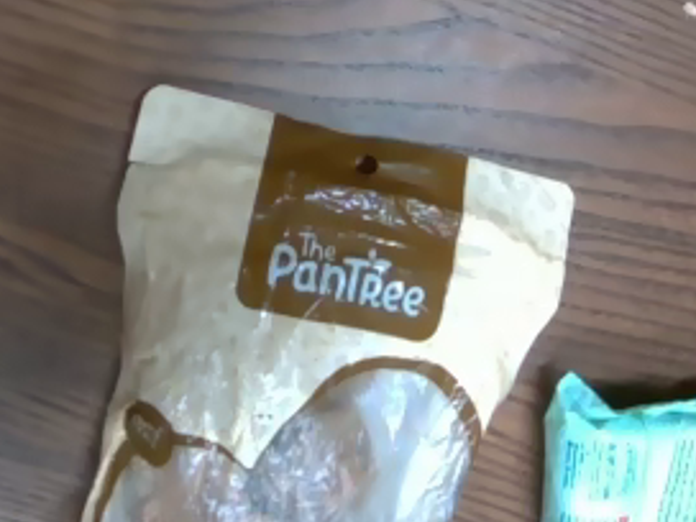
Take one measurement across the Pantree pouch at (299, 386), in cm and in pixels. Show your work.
Real size ≈ 12.6 cm
Edges: (124, 353), (484, 422)
Apparent size = sqrt((484 - 124)^2 + (422 - 353)^2) = 367 px
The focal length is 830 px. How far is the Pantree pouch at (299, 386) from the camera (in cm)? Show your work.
Depth = focal length * real size / apparent size = 830 * 12.6 / 367 = 28.5 cm
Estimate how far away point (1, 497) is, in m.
0.29
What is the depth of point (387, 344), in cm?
27.4
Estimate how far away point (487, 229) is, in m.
0.28
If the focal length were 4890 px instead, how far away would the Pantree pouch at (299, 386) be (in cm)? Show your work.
Depth = focal length * real size / apparent size = 4890 * 12.6 / 367 = 167.9 cm
